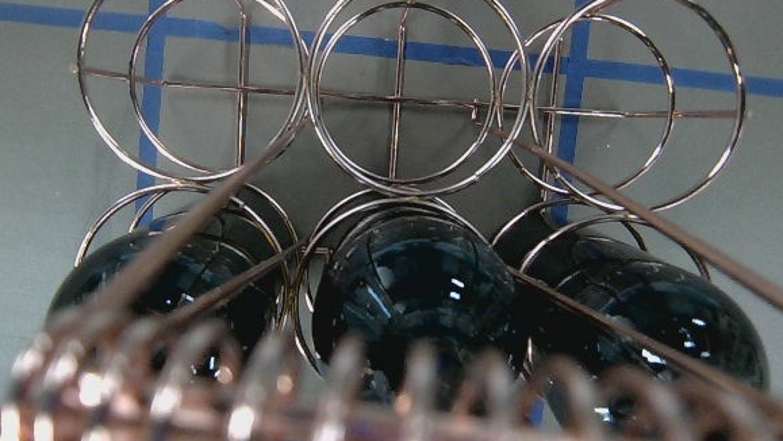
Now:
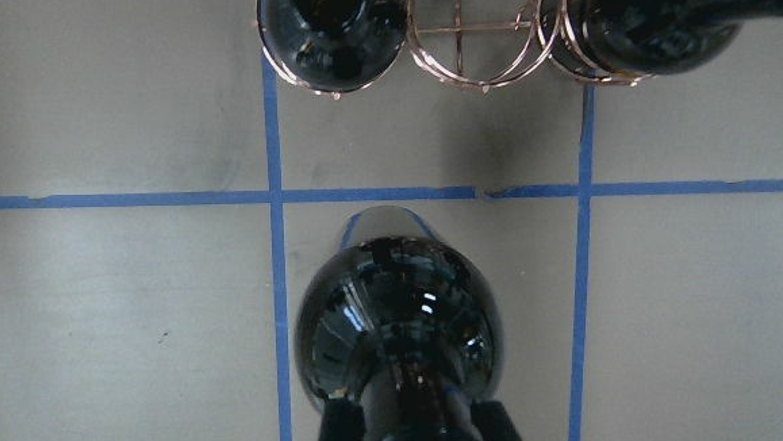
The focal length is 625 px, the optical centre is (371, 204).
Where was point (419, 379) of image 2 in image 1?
moved
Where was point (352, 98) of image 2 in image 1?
hidden
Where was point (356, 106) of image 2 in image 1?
hidden
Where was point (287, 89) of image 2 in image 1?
hidden
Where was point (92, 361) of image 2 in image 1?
out of view
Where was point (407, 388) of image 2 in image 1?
moved
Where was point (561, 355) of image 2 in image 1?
out of view
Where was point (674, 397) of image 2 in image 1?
out of view
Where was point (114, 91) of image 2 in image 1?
out of view
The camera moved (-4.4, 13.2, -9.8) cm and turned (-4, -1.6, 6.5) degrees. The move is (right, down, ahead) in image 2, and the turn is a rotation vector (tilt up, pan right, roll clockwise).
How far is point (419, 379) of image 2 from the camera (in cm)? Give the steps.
Same point in image 1: it moved, so can't triangulate
Estimated depth ≈ 15.0 cm
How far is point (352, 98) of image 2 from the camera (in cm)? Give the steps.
Same point in image 1: hidden, so can't triangulate
Estimated depth ≈ 47.0 cm
